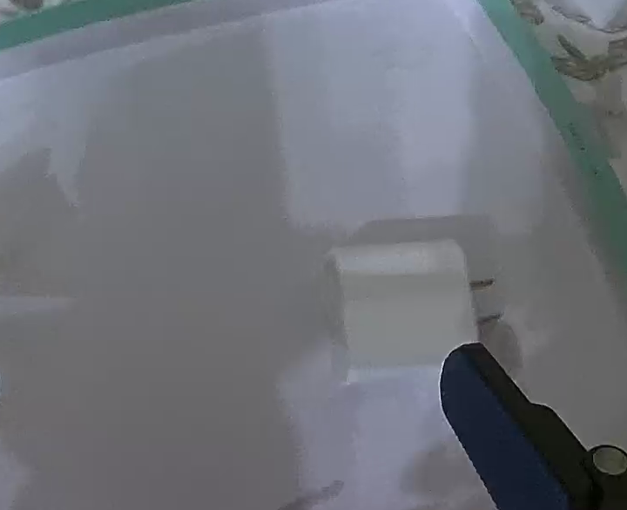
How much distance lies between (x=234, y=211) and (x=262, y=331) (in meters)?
0.044

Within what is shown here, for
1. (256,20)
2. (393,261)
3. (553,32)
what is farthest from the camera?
(553,32)

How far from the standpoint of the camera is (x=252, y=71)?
208 millimetres

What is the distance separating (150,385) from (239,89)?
0.118m

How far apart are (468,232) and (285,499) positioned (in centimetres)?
11.6

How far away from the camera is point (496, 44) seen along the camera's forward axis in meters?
0.223

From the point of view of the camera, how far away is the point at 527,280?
0.200m

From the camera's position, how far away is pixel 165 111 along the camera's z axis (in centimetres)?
19.6

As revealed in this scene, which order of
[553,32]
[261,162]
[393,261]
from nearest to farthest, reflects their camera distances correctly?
[393,261] < [261,162] < [553,32]

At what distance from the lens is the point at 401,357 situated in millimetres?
160

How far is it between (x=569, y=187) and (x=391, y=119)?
83 mm

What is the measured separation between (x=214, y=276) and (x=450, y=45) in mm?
152

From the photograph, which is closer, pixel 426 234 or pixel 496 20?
pixel 426 234

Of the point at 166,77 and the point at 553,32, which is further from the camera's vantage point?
the point at 553,32

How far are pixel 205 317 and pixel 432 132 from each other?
11.7 cm

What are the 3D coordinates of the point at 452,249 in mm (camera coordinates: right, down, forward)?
(45, -1, 168)

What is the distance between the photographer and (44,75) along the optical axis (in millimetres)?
192

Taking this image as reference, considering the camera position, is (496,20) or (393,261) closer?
(393,261)

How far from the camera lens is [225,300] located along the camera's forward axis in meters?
0.178

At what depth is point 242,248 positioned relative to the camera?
0.185 meters

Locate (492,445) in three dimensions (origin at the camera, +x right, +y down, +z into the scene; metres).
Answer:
(0.034, 0.035, 0.091)

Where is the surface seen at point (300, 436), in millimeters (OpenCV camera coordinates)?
(-2, 59, 169)

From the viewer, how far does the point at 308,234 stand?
0.190 m
